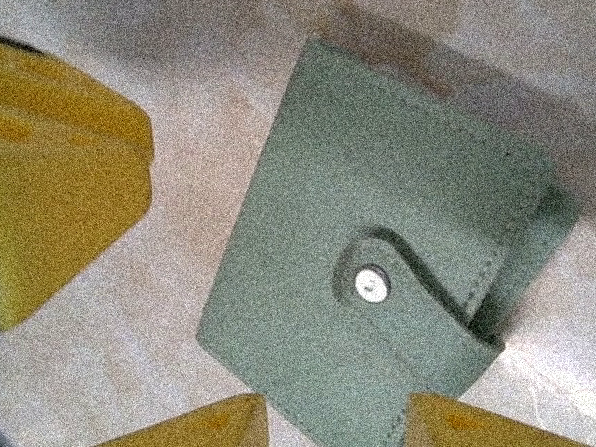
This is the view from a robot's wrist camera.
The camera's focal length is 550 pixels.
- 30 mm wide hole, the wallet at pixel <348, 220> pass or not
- No.
